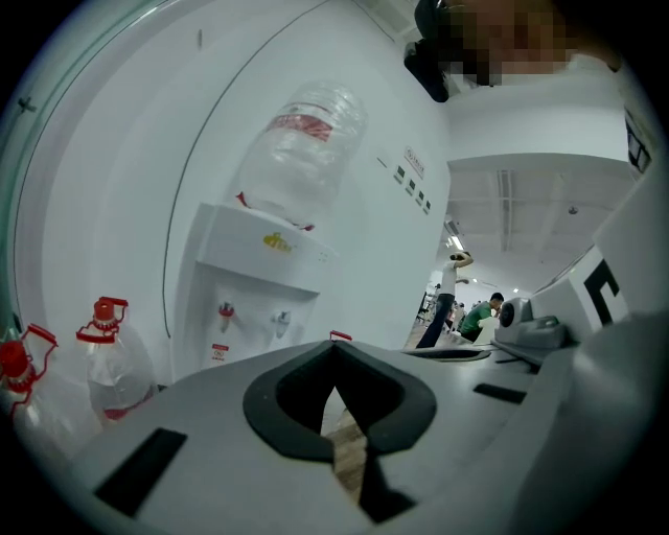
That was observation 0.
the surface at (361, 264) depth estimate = 29.9 in
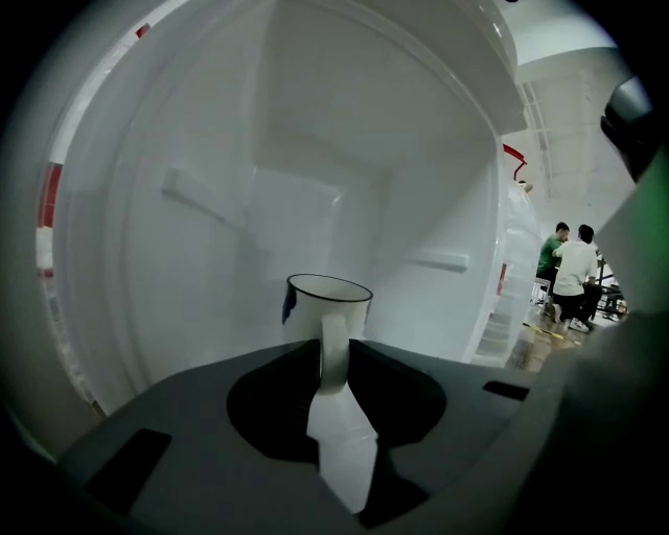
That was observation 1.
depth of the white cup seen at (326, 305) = 4.1 in
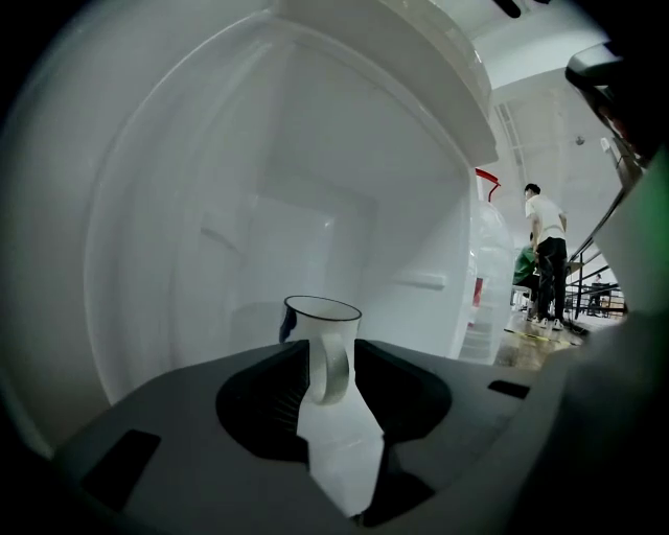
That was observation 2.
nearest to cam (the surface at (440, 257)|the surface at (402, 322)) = the surface at (440, 257)
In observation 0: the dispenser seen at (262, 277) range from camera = 10.2 in
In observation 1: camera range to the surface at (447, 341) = 5.2 in
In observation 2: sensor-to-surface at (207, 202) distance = 6.2 in
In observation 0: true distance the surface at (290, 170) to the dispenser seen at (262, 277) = 8.7 in
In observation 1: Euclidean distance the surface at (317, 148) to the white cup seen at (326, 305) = 8.0 in
